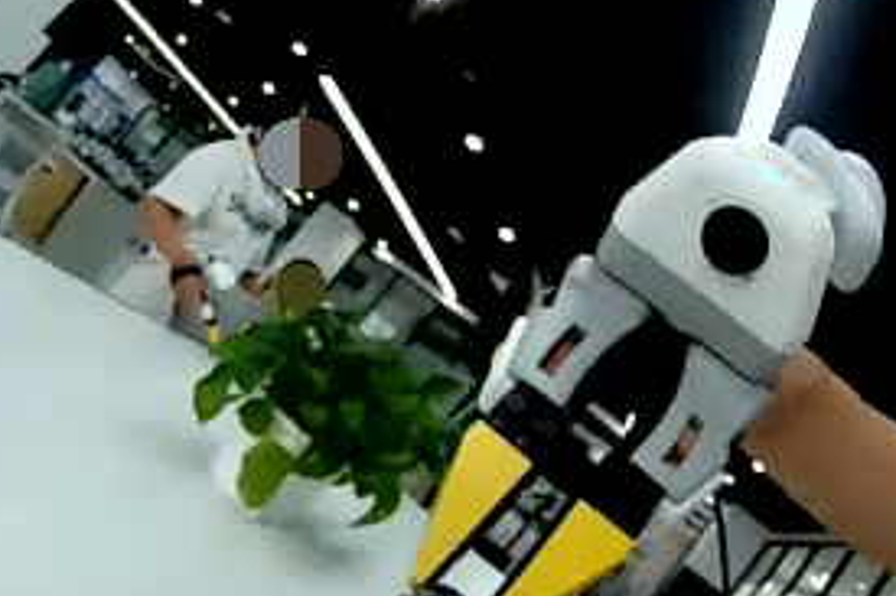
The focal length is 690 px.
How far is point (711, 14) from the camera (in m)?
2.588
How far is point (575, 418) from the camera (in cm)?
20.3
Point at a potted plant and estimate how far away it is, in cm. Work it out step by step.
Position in the image: (340, 415)
Opposite edges: (314, 494), (337, 313)
Size in the image = sqrt((337 - 314)**2 + (494 - 313)**2) = 182 px
Physical size ~ 23.0 cm
Depth = focal length * physical size / size in the image = 690 * 23.0 / 182 = 87.2 cm
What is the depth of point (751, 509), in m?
6.061
